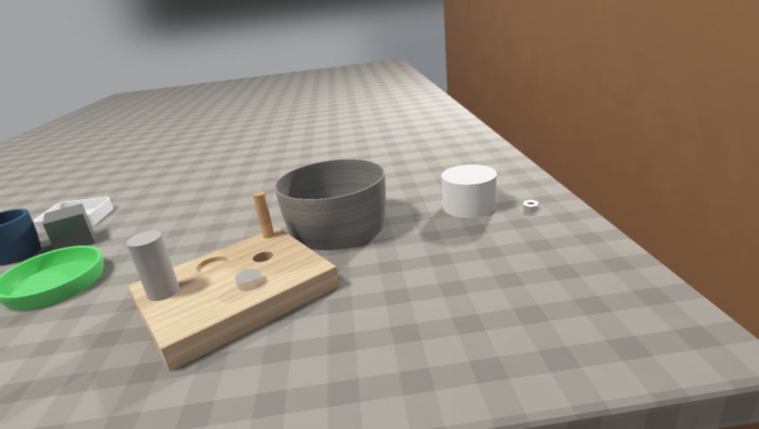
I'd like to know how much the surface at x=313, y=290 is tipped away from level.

90 degrees

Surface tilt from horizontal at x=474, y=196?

90 degrees

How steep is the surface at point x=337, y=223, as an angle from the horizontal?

84 degrees

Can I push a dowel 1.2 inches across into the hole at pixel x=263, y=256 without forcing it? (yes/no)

no

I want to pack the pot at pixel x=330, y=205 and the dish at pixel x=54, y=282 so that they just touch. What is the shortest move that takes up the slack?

7.0 inches

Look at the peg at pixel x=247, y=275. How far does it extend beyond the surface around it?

0.3 inches

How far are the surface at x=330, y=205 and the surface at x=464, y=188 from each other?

5.4 inches

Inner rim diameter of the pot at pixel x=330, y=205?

4.3 inches

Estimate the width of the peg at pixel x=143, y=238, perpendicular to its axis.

1.0 inches

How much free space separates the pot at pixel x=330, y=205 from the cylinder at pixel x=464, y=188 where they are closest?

2.4 inches

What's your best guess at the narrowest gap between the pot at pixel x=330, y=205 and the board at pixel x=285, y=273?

0.3 inches

